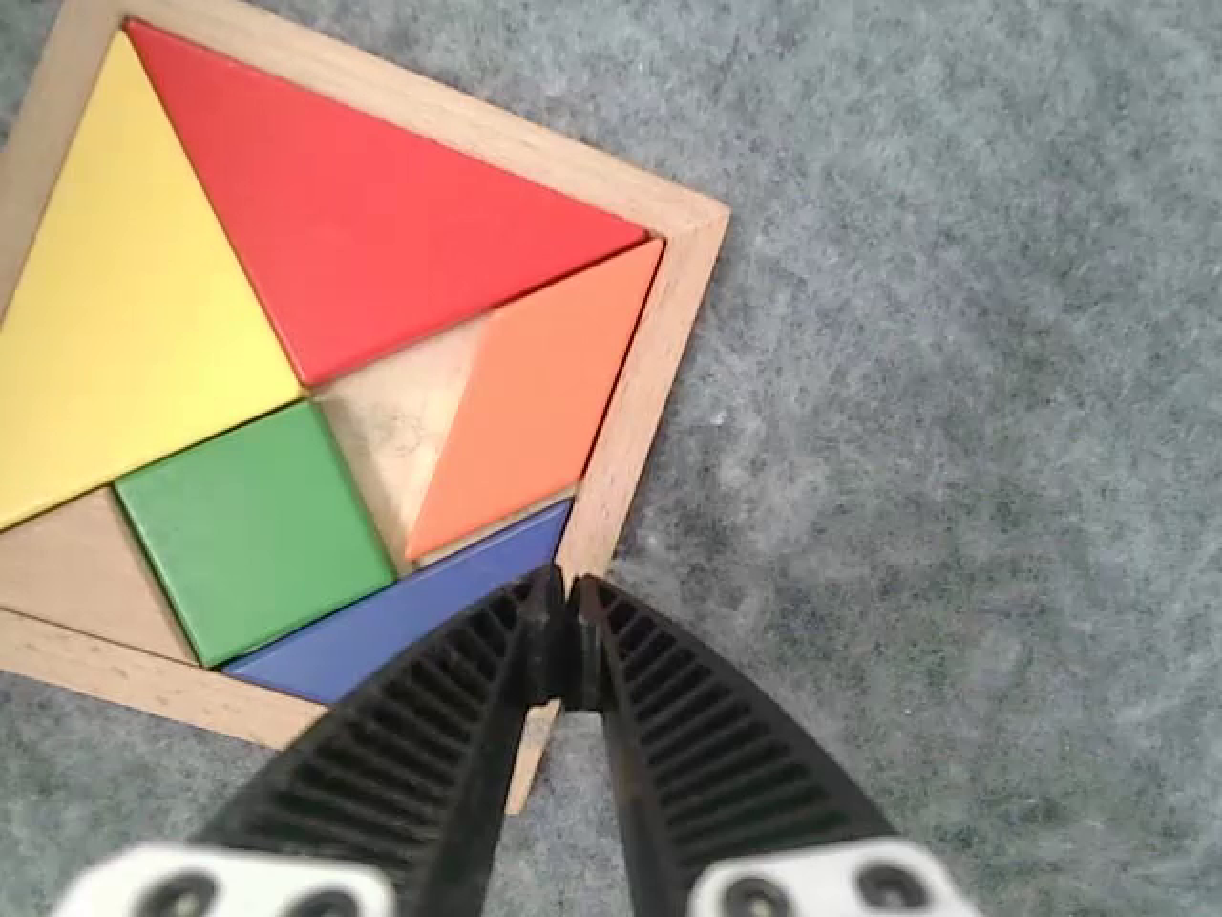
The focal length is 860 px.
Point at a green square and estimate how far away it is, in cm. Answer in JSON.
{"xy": [252, 524], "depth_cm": 15.0}
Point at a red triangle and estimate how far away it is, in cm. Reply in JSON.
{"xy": [375, 237], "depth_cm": 15.3}
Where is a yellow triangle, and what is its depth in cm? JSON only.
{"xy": [138, 339], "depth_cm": 14.7}
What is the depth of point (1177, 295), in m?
0.189
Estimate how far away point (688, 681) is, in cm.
10.8
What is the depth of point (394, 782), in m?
0.089
